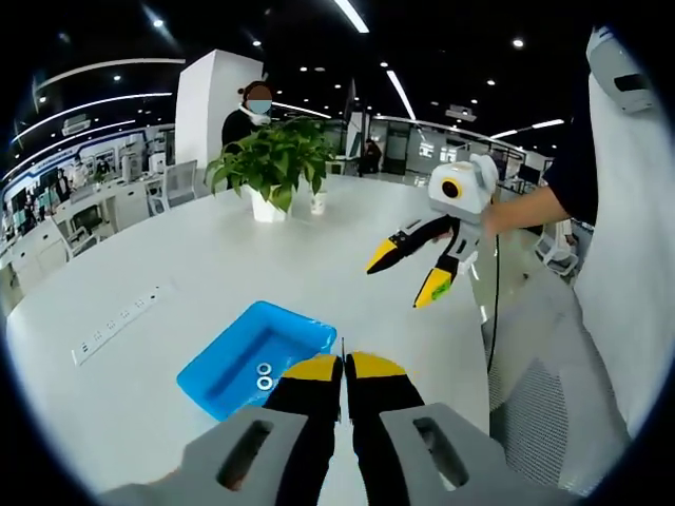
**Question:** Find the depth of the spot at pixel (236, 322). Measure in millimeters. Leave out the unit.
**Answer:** 248

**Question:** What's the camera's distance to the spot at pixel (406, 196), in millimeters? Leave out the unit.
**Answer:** 1245

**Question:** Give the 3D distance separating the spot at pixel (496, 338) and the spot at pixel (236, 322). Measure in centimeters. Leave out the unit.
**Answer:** 41.0

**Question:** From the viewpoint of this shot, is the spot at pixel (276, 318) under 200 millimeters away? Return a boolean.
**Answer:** False

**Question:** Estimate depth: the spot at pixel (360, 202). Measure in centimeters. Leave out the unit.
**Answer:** 99.9

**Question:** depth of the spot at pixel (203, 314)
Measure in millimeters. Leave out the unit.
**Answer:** 312

